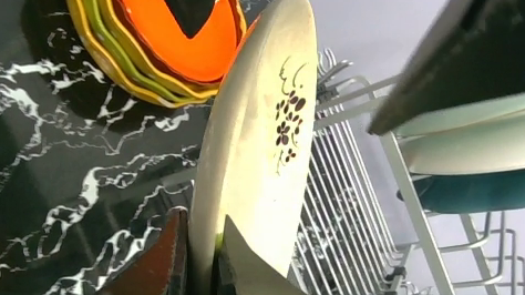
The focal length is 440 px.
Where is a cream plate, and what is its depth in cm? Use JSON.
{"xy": [517, 142], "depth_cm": 24.8}
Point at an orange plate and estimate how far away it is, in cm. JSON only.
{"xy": [199, 59], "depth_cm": 39.7}
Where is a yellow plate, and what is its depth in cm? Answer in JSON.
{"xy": [119, 31], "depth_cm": 33.6}
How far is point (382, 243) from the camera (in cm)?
75.6
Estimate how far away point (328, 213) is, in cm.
65.9
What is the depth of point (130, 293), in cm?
8.0
